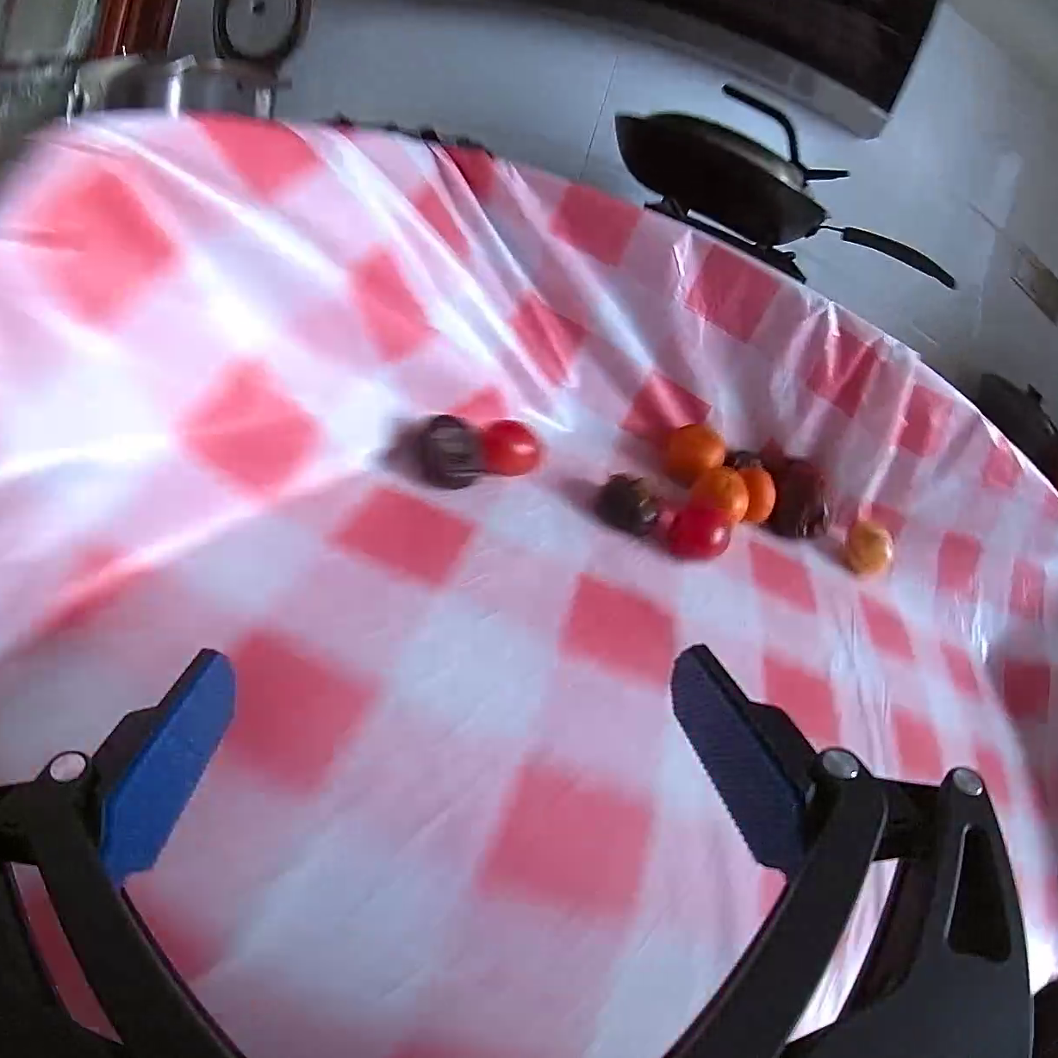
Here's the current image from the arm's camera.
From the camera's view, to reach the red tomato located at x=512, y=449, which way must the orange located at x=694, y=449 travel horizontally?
Left.
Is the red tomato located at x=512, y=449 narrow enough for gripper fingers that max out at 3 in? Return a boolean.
True
